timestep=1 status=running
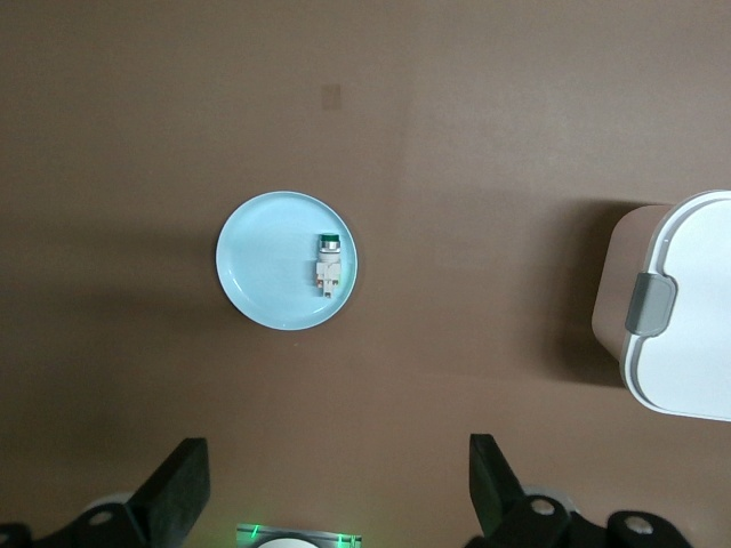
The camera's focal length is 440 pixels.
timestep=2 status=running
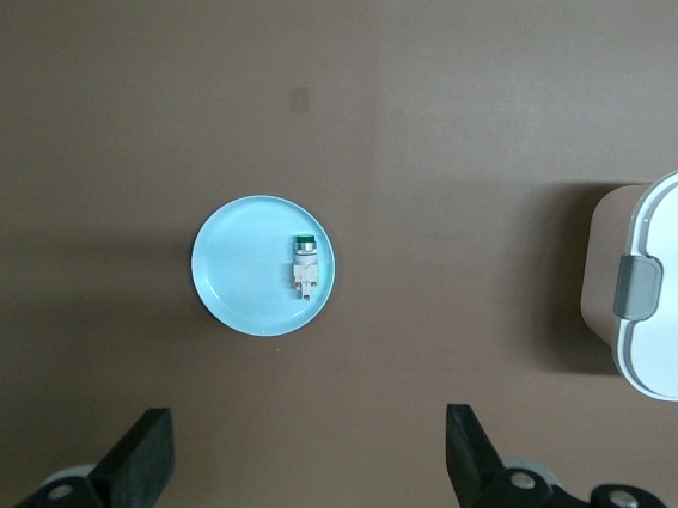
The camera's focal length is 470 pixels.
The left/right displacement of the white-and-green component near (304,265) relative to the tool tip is 4 centimetres left.
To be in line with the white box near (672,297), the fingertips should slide 34 centimetres right.
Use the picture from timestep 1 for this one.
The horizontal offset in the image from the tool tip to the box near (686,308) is 33 centimetres right.
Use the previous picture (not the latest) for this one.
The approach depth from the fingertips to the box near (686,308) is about 28 centimetres.
